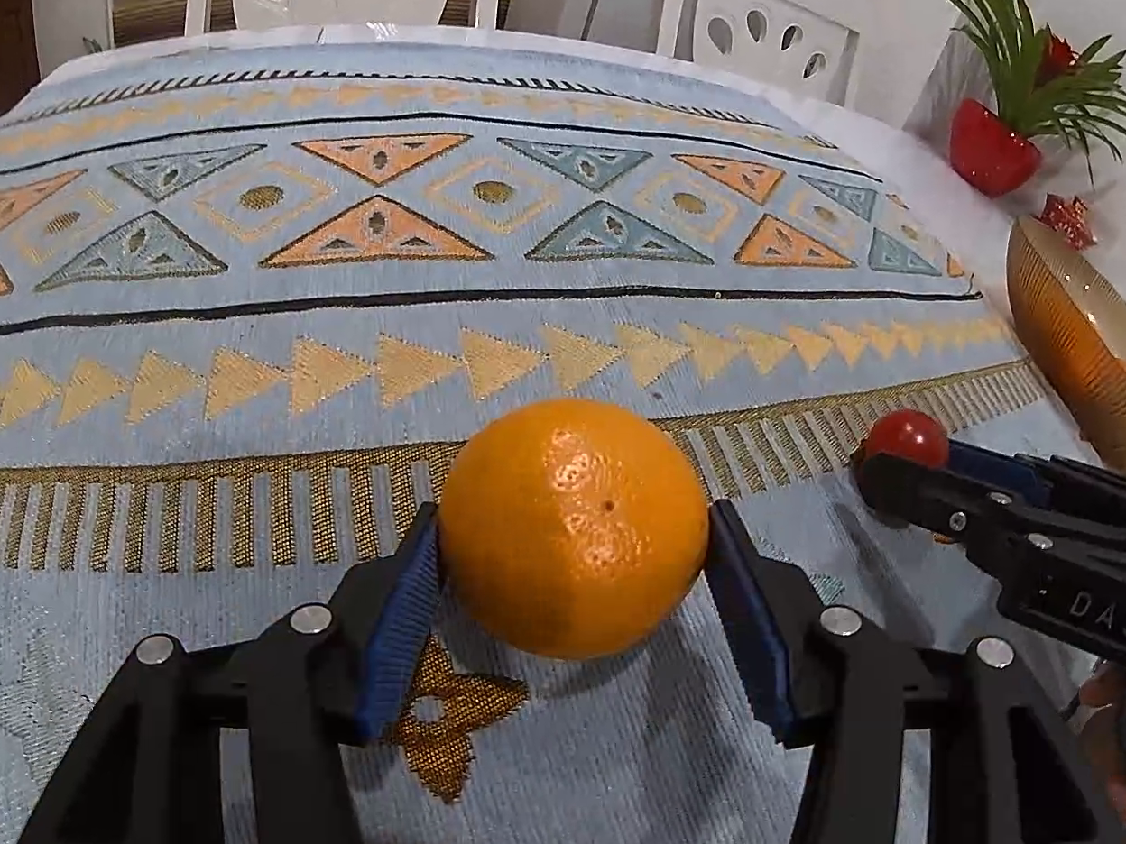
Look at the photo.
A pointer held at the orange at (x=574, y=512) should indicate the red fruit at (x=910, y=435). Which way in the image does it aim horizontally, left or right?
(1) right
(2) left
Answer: (1)
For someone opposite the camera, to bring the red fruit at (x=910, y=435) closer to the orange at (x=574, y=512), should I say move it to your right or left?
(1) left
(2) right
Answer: (2)
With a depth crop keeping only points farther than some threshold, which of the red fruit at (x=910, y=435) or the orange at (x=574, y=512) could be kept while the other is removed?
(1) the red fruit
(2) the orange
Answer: (1)
